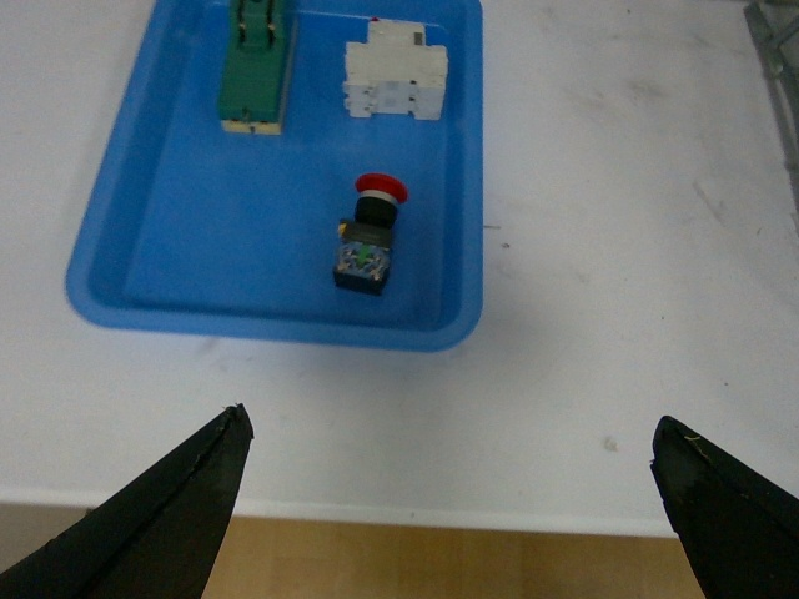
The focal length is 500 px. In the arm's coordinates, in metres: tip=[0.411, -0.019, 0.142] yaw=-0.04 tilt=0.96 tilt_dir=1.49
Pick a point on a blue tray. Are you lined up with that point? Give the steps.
Blue tray: at (164, 250)
Where the gripper would land, going straight down: (382, 497)
Offset right in the image: about -0.160 m
Offset up in the image: about 0.160 m
Image right, in the arm's axes = (cos(yaw), sin(yaw)) = (cos(-0.04), sin(-0.04)) = (0.999, -0.040)
Image up, in the arm's axes = (-sin(yaw), cos(yaw)) = (0.040, 0.999)
Move = offset right * image right + offset up * image up = -0.160 * (0.999, -0.040) + 0.160 * (0.040, 0.999) = (-0.153, 0.166) m
Target = tip + move = (0.411, -0.019) + (-0.153, 0.166) = (0.258, 0.147) m
Length of the move = sqrt((-0.153)^2 + 0.166^2) = 0.226 m
Lined up (within 0.02 m)? 0.226 >= 0.02, so no
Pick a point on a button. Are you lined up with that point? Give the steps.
Button: at (368, 236)
Where the gripper would land, going straight down: (382, 497)
Offset right in the image: about -0.015 m
Offset up in the image: about 0.158 m
Image right, in the arm's axes = (cos(yaw), sin(yaw)) = (cos(-0.04), sin(-0.04)) = (0.999, -0.040)
Image up, in the arm's axes = (-sin(yaw), cos(yaw)) = (0.040, 0.999)
Move = offset right * image right + offset up * image up = -0.015 * (0.999, -0.040) + 0.158 * (0.040, 0.999) = (-0.009, 0.158) m
Target = tip + move = (0.411, -0.019) + (-0.009, 0.158) = (0.402, 0.139) m
Length of the move = sqrt((-0.009)^2 + 0.158^2) = 0.158 m
Lined up (within 0.02 m)? 0.158 >= 0.02, so no
